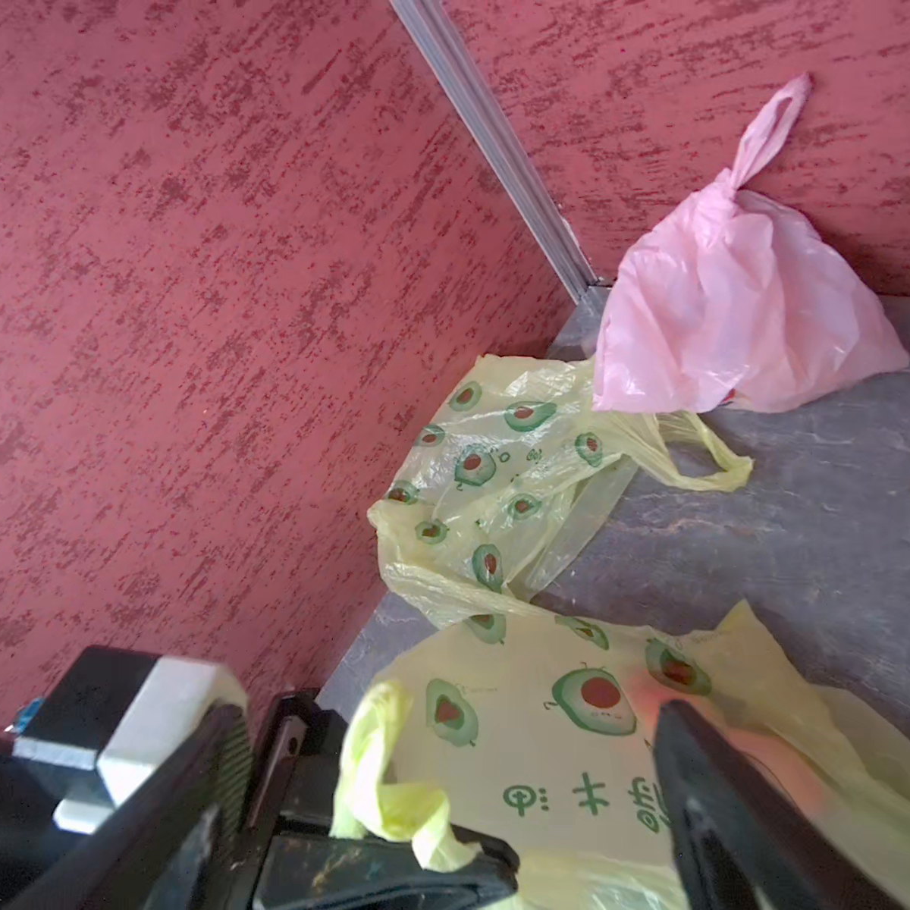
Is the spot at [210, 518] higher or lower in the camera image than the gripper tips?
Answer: The spot at [210, 518] is higher in the camera image.
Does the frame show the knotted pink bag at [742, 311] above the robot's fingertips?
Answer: Yes.
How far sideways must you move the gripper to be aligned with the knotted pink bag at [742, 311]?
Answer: Should be 24.6 centimetres right.
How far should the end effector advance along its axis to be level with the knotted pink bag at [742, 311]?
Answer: 36.7 centimetres or so.
